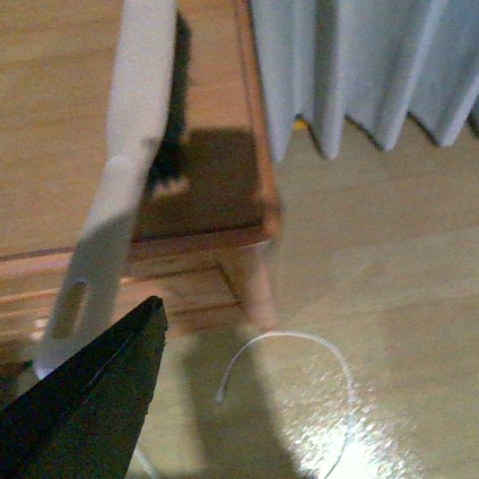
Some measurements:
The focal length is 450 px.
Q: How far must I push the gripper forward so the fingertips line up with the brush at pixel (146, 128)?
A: The brush at pixel (146, 128): 9 inches.
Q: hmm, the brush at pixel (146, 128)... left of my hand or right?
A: From what I can see, left.
